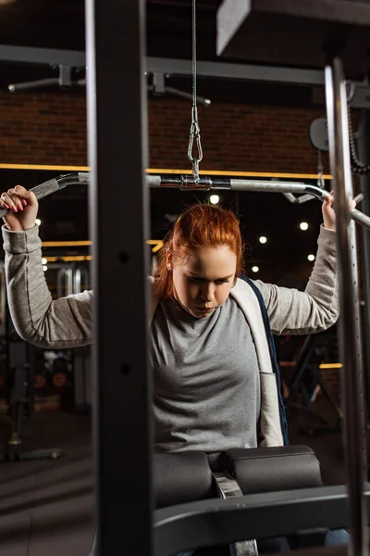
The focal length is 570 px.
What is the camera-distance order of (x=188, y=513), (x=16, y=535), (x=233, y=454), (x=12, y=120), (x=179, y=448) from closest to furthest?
1. (x=188, y=513)
2. (x=233, y=454)
3. (x=179, y=448)
4. (x=16, y=535)
5. (x=12, y=120)

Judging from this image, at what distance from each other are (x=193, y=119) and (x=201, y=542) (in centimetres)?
115

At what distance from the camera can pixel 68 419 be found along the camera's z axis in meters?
5.49

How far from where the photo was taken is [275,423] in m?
1.54

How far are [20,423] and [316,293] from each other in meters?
3.41

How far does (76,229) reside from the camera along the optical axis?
5.66m

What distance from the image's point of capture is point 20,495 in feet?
10.9

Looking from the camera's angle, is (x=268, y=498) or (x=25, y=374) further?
(x=25, y=374)

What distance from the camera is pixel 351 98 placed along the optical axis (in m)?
3.51

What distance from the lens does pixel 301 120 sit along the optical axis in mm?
6754

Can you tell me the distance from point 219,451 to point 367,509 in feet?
2.53

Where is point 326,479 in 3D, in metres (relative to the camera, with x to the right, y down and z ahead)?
(0.85, 1.22, 3.46)

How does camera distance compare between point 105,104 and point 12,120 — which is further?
point 12,120

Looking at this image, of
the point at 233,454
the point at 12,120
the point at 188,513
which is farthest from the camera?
the point at 12,120

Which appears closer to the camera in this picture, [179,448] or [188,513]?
[188,513]

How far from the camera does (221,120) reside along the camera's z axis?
6.48 metres

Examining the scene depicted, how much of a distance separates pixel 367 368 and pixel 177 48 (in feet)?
9.82

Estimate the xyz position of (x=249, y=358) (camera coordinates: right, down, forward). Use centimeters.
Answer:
(18, 22, 156)

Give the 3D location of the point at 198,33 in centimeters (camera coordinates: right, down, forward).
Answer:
(11, -199, 466)

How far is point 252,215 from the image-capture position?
572 centimetres

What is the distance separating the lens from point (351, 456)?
481 millimetres

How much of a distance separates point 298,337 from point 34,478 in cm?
280

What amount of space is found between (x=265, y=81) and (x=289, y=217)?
98.5 inches
